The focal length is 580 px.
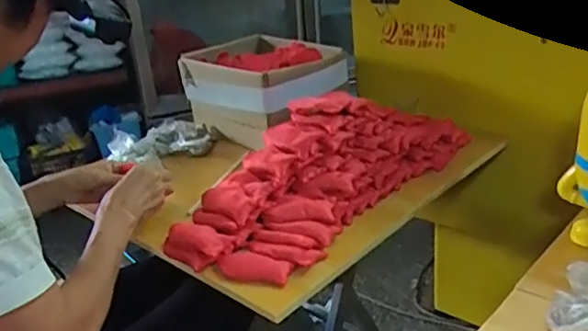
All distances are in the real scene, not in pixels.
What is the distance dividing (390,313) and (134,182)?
802 mm

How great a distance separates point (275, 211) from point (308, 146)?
109mm

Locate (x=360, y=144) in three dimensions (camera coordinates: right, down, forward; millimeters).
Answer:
(98, -30, 854)

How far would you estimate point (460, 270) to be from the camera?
131.0cm

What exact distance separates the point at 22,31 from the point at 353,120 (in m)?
0.451

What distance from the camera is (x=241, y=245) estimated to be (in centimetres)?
74.3

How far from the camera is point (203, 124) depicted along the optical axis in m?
1.099

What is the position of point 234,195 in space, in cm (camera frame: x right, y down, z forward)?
(-7.9, 4.0, 77.6)

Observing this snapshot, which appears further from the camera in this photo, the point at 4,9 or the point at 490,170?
the point at 490,170

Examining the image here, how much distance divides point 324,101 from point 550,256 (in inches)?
14.64

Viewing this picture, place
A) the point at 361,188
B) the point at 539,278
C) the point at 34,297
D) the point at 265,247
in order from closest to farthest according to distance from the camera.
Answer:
the point at 34,297 < the point at 539,278 < the point at 265,247 < the point at 361,188

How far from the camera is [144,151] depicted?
3.328 ft

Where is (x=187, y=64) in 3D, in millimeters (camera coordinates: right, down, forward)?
(-196, -185, 1071)

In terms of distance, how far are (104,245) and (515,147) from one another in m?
0.705

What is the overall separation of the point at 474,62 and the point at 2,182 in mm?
766

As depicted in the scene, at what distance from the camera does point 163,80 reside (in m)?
1.851

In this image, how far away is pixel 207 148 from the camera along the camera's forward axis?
3.412 ft

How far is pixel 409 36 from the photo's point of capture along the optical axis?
104.8 centimetres

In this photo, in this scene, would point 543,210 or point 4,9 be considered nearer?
point 4,9

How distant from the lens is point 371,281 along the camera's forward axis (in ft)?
4.786

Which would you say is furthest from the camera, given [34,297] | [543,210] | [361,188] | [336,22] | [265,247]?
[336,22]

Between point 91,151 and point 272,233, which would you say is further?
point 91,151

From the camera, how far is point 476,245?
4.224ft
